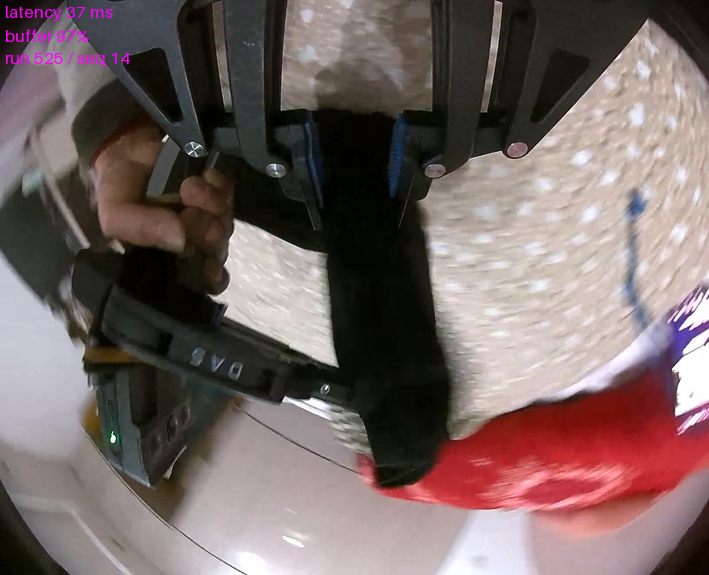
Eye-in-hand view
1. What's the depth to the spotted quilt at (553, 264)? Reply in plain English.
The scene depth at the spotted quilt at (553, 264) is 21.0 centimetres.
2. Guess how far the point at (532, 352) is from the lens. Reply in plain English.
The distance from the camera to the point at (532, 352) is 29.8 centimetres.
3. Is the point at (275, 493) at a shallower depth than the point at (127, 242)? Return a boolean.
false
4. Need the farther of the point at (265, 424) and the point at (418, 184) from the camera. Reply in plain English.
Given the point at (265, 424) and the point at (418, 184), the farther one from the lens is the point at (265, 424).
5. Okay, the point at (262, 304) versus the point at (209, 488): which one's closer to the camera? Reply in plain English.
Between the point at (262, 304) and the point at (209, 488), the one that comes first in depth is the point at (262, 304).
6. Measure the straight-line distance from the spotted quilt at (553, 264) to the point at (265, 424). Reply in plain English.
Taking depth into account, the spotted quilt at (553, 264) and the point at (265, 424) are 222.0 centimetres apart.
